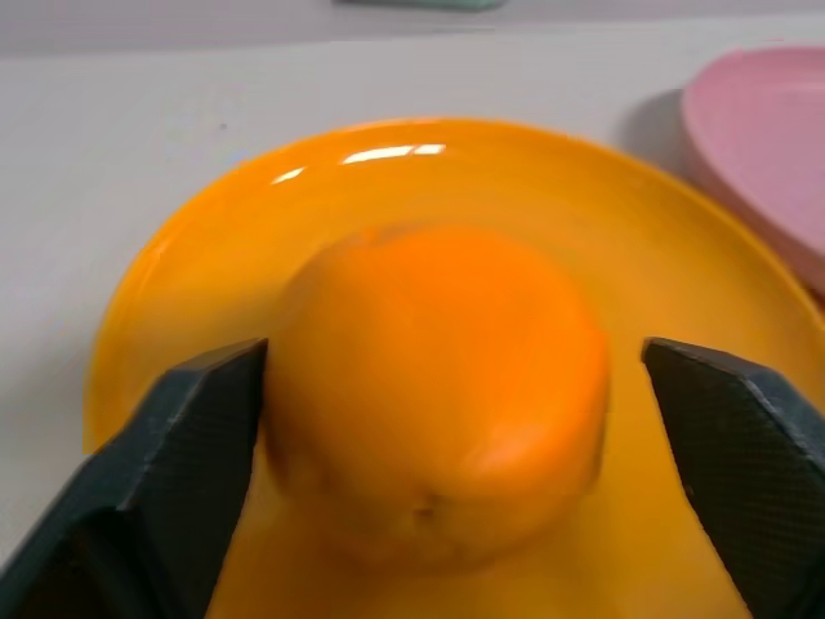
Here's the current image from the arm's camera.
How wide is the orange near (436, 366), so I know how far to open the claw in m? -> 0.059 m.
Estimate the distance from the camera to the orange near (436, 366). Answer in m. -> 0.076 m.
